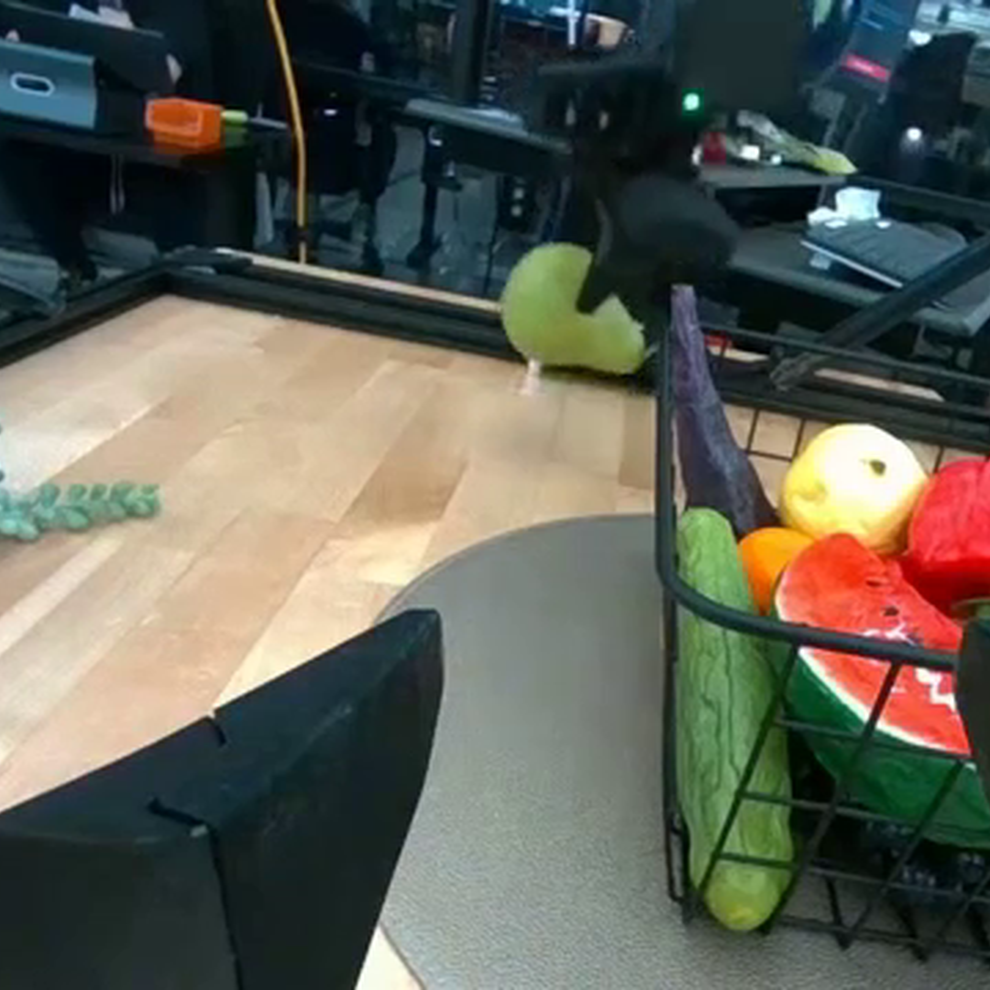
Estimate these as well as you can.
Aligning the claw with the cucumber at (719, 721) in the end effector's frame takes 2.2 centimeters right and 11.9 centimeters down.
Relative to the camera, the cucumber at (719, 721) sits at a depth of 30.5 centimeters.
